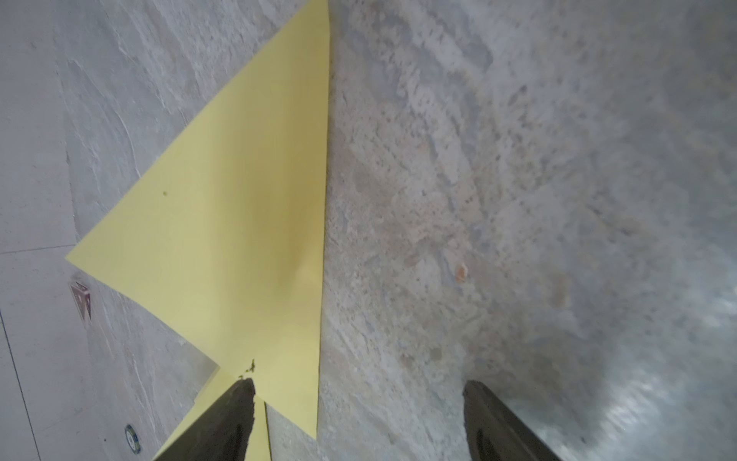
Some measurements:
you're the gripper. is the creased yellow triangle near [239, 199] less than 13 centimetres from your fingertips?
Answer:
yes
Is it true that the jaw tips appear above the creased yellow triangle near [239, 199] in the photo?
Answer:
no
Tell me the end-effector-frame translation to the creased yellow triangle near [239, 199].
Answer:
left by 6.4 centimetres; up by 4.6 centimetres; forward by 7.0 centimetres
